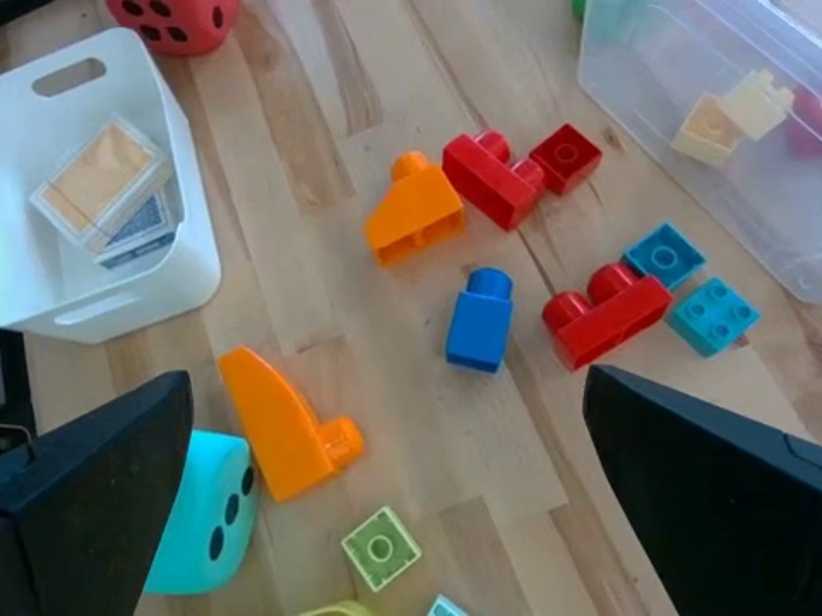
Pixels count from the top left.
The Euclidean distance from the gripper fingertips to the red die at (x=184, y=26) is 17 inches.
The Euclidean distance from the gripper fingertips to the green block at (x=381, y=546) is 9 inches.
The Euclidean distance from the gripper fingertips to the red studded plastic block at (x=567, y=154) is 12 inches.
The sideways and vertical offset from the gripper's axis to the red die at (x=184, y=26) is 6 inches to the left and 4 inches up.
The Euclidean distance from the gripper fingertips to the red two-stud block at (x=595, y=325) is 9 inches.
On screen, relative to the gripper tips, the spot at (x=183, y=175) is higher.
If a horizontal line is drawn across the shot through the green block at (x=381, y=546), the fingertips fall above it.
